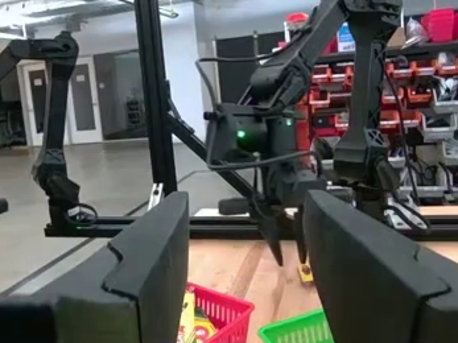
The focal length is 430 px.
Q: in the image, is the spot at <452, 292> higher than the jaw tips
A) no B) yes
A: A)
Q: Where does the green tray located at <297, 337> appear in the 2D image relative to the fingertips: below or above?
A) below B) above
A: A)
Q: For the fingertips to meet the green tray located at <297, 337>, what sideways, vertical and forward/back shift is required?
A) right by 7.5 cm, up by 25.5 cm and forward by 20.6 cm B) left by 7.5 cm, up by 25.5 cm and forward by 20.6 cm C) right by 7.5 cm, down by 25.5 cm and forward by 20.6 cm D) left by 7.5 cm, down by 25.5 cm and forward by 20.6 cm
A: C)
